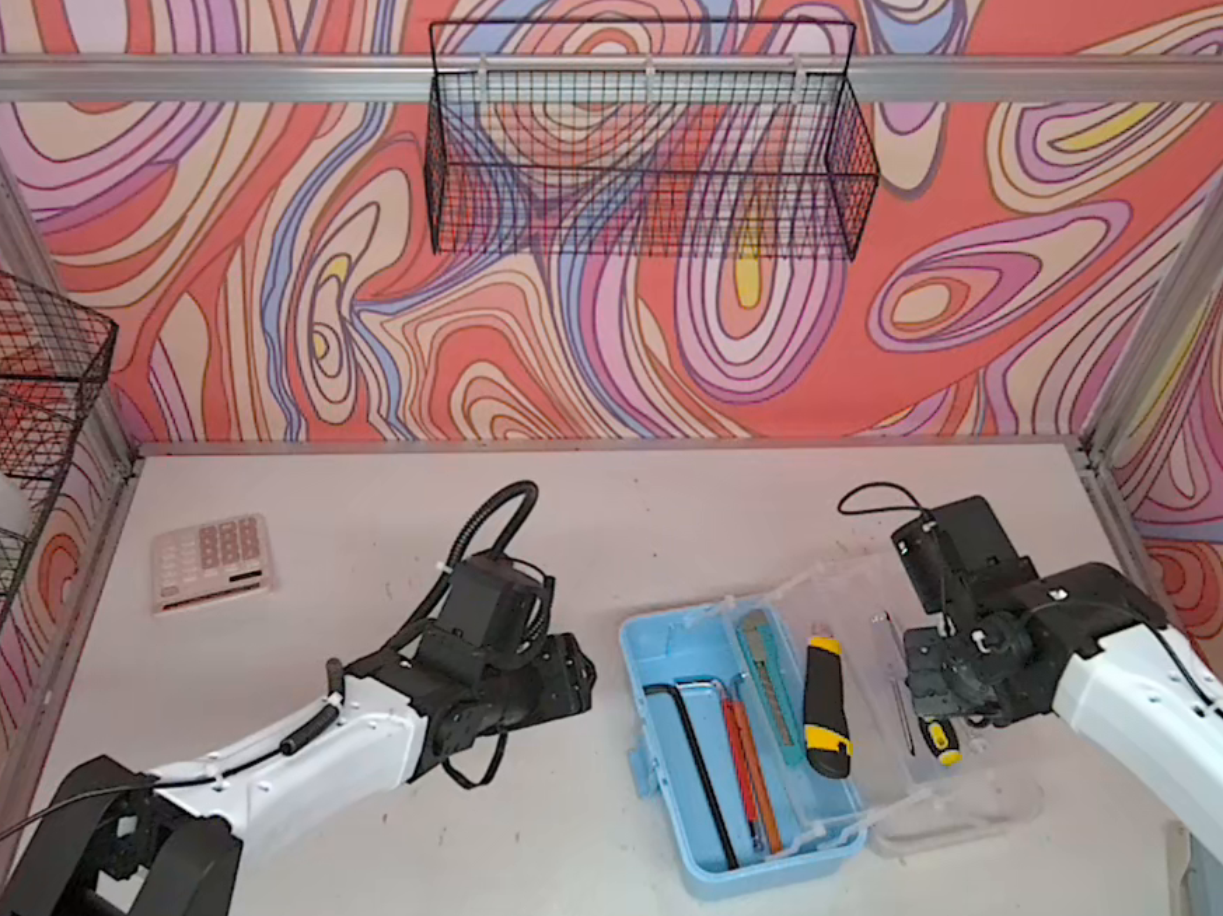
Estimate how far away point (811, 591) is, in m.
0.968
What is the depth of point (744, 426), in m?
1.270
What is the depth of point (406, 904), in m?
0.894
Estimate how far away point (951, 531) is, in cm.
65.0
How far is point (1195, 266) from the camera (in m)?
1.069
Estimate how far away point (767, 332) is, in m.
1.169
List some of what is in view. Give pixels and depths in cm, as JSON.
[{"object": "yellow black utility knife", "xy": [828, 751], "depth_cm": 88.1}, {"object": "orange hex key", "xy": [765, 804], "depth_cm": 93.4}, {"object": "aluminium frame corner post", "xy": [1204, 289], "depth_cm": 108.9}]
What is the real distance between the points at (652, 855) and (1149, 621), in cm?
49.1
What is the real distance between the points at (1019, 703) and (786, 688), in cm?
23.0
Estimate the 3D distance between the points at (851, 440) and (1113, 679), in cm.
77.9
